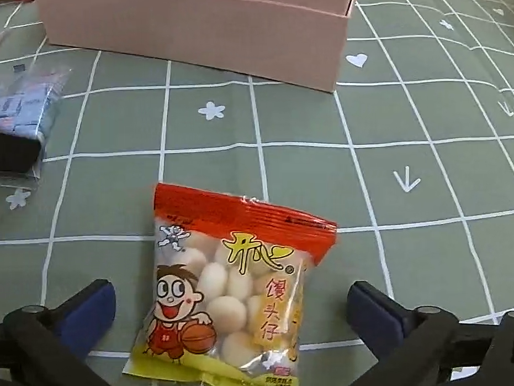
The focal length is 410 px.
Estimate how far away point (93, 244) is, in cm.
17.1
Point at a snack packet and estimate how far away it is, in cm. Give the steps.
Pixel: (234, 261)
Endpoints: (155, 278), (302, 312)
Size in pixels = √((302 - 155)² + (312 - 278)²) = 151 px
Physical size ≈ 5.2 cm
Depth = focal length · physical size / size in pixels = 410 · 5.2 / 151 = 14.1 cm
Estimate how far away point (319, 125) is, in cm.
21.1
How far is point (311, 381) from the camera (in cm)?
13.6
